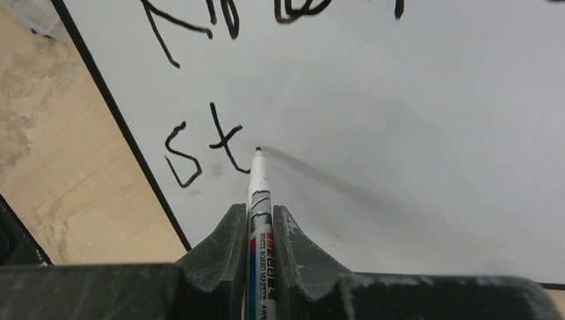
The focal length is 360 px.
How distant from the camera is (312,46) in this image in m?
0.155

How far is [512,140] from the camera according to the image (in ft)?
0.563

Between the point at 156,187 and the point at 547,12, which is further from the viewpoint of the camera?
the point at 156,187

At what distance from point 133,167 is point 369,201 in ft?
0.783

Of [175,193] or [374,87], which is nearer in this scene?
[374,87]

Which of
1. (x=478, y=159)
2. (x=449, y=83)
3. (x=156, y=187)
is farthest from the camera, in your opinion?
(x=156, y=187)

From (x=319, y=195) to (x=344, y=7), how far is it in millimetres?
109

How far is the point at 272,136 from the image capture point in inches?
7.53

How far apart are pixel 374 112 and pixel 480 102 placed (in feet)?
0.148

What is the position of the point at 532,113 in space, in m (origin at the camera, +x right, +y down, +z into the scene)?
(0.109, -0.020, 0.161)

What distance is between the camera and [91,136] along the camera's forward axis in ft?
1.189

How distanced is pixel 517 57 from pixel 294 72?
90mm

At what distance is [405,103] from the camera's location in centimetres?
16.7

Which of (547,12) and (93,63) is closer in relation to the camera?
(547,12)

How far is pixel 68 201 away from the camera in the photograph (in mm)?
359

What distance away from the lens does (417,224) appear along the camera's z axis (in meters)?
0.218

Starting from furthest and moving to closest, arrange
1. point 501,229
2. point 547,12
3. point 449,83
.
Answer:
point 501,229
point 449,83
point 547,12

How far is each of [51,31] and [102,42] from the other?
266 mm

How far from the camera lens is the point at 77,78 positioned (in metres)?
0.375

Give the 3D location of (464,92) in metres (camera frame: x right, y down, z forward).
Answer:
(0.079, -0.030, 0.159)

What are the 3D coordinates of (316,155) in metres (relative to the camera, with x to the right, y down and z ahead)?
(0.018, -0.003, 0.196)

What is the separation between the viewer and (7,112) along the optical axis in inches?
15.45

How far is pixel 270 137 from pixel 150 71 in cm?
6.9
